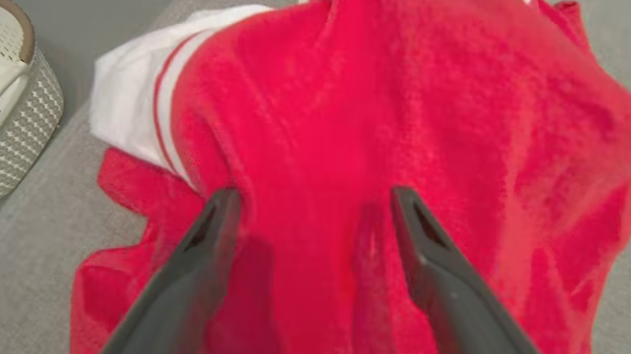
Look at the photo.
**What's the distance from my viewpoint to the spot at [556, 101] (inches)? Answer in a sentence.**
From the lens, the spot at [556, 101] is about 5.0 inches away.

**distance from camera to the spot at [3, 269] (inches)? Answer in a sentence.**
Looking through the camera, the spot at [3, 269] is about 5.7 inches away.

**From the camera, how far is the spot at [274, 166] (inches)? Answer in a sentence.**
The image puts the spot at [274, 166] at a depth of 4.7 inches.

**Please determine how far apart the spot at [556, 101] and the spot at [205, 65] are. Answer in inches. Answer in a sentence.**
Going straight from the spot at [556, 101] to the spot at [205, 65] covers 4.6 inches.

**Measure the straight-line distance from the spot at [180, 99] to the spot at [471, 223]. Answer in inches. Answer in a sentence.**
In the real scene, the spot at [180, 99] and the spot at [471, 223] are separated by 4.1 inches, point to point.

**How far is the spot at [471, 223] from me, looking through this camera (inches)? Answer in a sentence.**
Looking through the camera, the spot at [471, 223] is about 5.1 inches away.

**Distance of the spot at [383, 189] from camera < 3 inches? Return a boolean.**
False

**Using depth, how far is the spot at [274, 166] from the spot at [3, 269] (inches)? Answer in a sentence.**
Going straight from the spot at [274, 166] to the spot at [3, 269] covers 4.7 inches.

